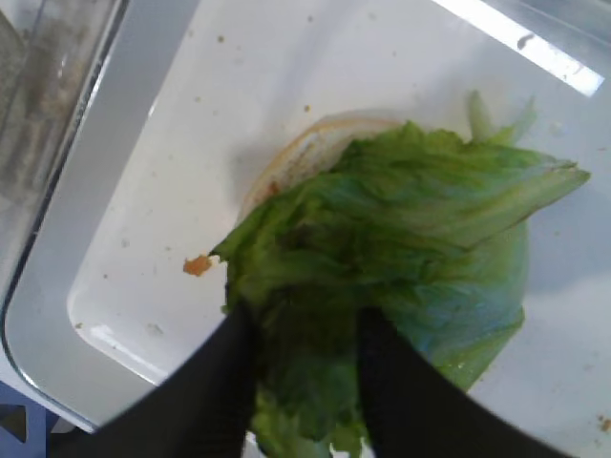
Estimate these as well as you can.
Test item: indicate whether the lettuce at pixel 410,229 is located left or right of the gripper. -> right
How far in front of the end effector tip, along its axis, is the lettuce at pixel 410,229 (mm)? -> 19 mm
